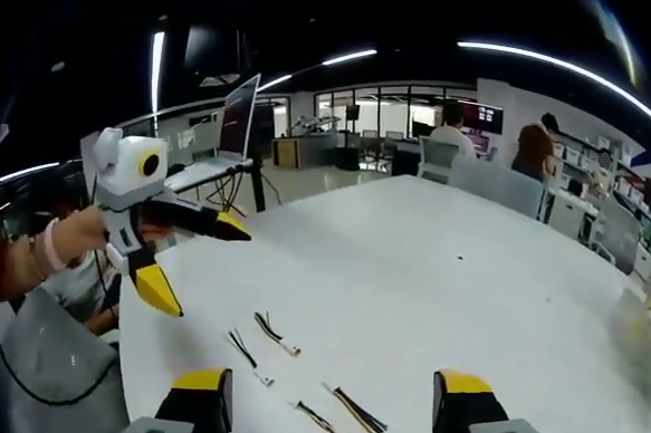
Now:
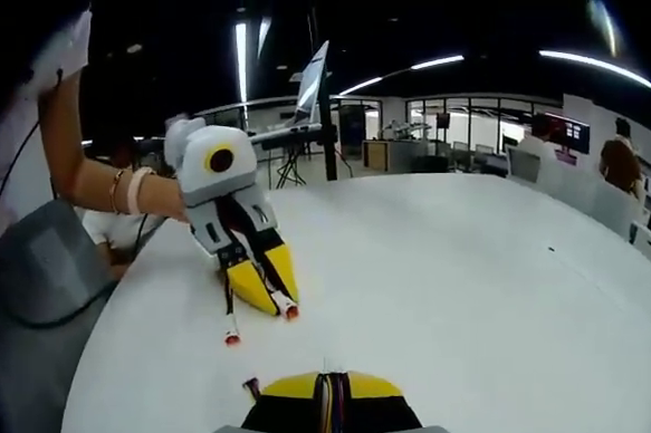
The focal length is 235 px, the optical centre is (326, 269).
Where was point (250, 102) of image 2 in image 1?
[161, 111]
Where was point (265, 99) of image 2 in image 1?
[175, 107]
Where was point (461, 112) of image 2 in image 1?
[370, 100]
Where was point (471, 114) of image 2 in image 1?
[380, 101]
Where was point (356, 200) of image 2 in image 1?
[295, 232]
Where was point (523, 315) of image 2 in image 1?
[438, 317]
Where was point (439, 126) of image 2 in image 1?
[348, 118]
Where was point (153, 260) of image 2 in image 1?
[139, 324]
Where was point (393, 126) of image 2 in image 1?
[302, 122]
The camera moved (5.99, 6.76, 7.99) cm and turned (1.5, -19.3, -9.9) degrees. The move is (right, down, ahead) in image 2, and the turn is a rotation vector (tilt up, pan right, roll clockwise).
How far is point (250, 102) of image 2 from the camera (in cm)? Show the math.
Match in image 1: (161, 111)
Lens distortion: too large to triangulate
Depth by eye ≈ 469.4 cm
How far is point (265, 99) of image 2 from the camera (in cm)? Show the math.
Match in image 1: (175, 107)
Lens distortion: too large to triangulate
Depth by eye ≈ 473.5 cm
